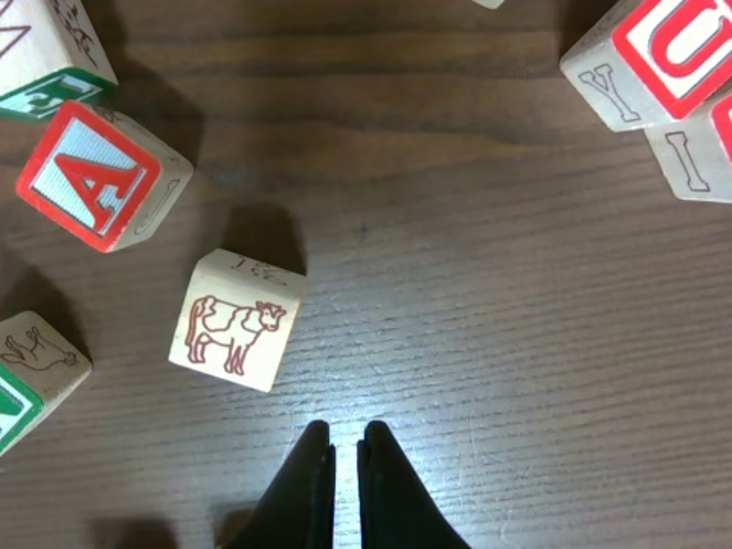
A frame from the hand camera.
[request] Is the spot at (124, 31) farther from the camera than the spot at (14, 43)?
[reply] yep
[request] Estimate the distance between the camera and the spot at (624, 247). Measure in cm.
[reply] 16.8
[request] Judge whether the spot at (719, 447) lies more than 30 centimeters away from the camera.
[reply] nope
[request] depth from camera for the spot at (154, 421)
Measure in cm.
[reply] 17.0
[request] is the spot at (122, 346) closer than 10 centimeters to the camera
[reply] nope
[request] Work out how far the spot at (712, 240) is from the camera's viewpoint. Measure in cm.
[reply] 17.0
